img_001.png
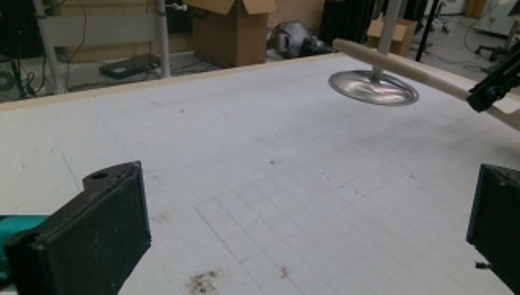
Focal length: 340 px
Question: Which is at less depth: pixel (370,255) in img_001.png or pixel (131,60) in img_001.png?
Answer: It's pixel (370,255) in img_001.png.

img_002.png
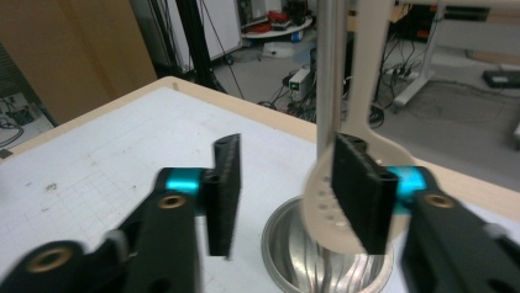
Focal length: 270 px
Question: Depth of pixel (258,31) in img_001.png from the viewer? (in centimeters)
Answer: Somewhere near 225.5 cm.

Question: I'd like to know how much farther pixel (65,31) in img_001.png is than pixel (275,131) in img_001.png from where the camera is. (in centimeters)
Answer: I'd say 134.3 cm.

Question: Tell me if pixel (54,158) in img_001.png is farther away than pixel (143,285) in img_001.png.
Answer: yes

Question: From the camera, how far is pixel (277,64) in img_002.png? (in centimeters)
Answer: It's 244.5 cm away.

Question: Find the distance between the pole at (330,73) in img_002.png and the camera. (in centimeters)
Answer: It's about 17.9 cm away.

